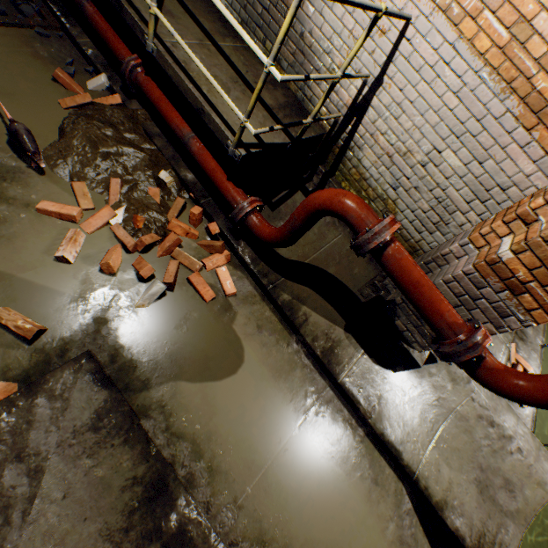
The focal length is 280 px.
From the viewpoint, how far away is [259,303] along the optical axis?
3133mm

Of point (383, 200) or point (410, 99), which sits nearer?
point (410, 99)

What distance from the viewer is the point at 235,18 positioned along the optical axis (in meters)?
3.52

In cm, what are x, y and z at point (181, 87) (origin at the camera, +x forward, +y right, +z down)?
(269, -88, -177)

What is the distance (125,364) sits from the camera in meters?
2.30

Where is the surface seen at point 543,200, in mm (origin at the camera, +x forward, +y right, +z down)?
(2113, 2004, -549)

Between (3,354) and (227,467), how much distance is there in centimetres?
188

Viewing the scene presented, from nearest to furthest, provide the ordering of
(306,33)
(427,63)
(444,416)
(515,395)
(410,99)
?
(515,395) < (427,63) < (410,99) < (306,33) < (444,416)

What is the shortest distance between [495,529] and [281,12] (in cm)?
617

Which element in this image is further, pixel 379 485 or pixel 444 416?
pixel 444 416

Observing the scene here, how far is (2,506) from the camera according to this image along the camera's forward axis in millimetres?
1580

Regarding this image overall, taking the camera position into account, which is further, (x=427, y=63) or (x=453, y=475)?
(x=453, y=475)

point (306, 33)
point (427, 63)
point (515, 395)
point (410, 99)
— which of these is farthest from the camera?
point (306, 33)

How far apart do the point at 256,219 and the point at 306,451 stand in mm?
2327

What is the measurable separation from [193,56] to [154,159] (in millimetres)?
1164

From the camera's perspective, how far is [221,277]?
2.99 meters

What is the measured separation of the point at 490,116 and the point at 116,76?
4.01m

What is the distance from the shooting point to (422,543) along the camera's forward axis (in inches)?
117

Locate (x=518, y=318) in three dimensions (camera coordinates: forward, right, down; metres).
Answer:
(2.31, 2.00, 0.37)

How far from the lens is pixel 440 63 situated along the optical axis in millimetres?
2447

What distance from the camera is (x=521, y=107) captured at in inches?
88.4

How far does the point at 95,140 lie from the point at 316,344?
311 centimetres

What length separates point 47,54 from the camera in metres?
3.26
